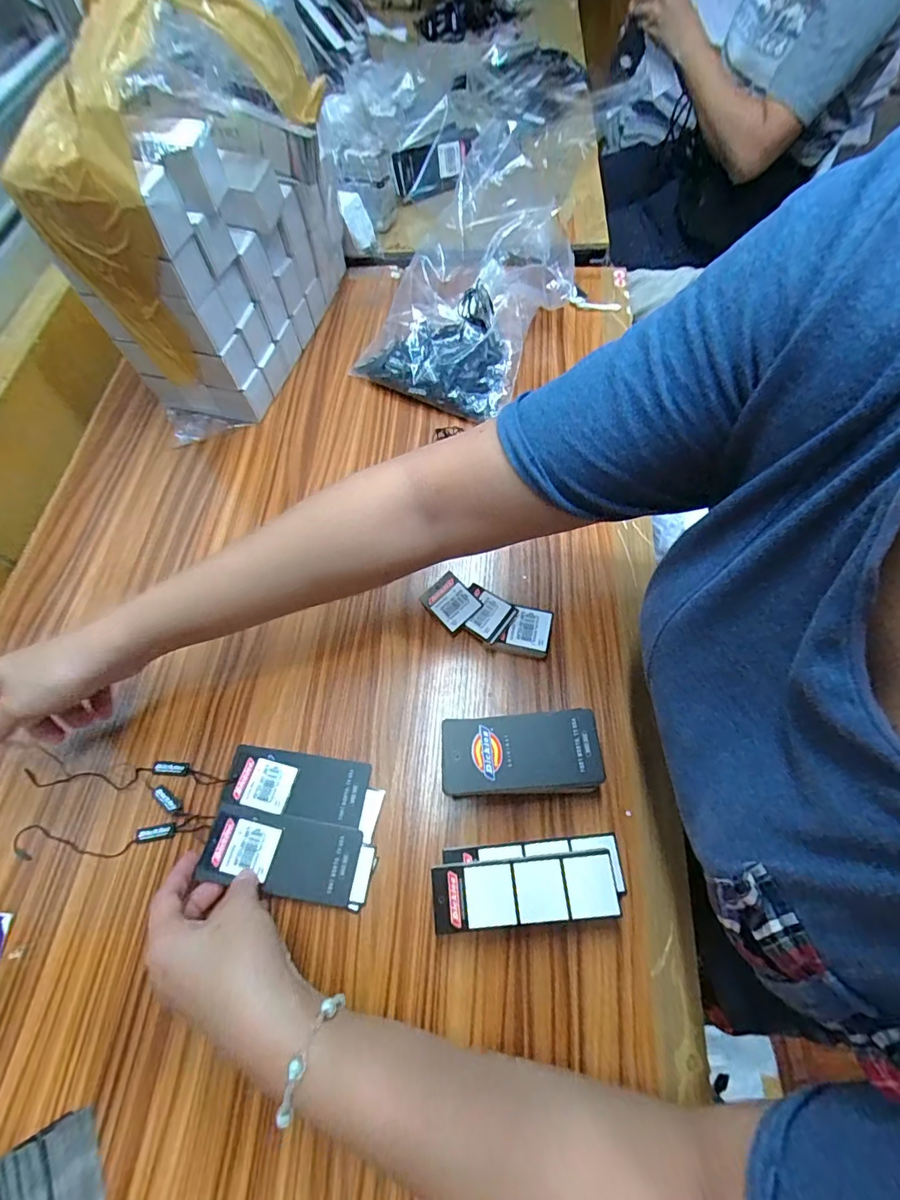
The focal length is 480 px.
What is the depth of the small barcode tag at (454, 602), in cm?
42.3
